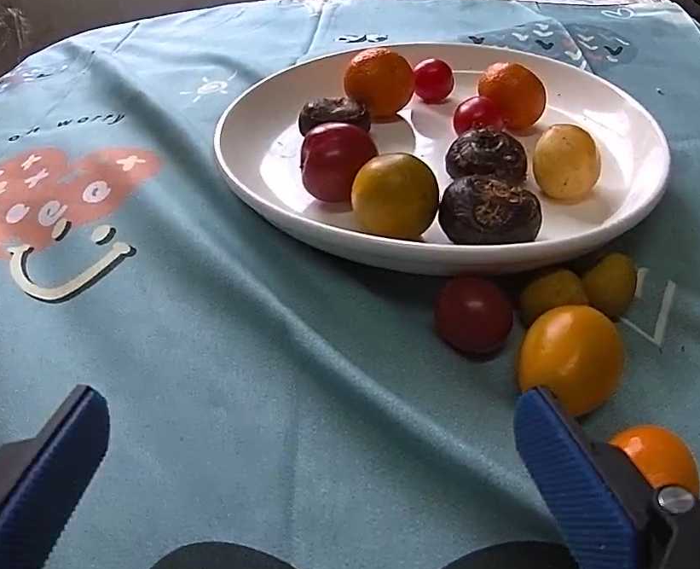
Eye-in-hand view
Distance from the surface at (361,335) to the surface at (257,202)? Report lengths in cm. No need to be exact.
7 cm

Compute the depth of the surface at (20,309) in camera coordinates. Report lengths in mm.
214 mm

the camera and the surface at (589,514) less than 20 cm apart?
Yes

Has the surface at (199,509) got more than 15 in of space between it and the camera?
No

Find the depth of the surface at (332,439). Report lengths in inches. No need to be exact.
7 in

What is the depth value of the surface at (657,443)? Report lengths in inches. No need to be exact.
5 in

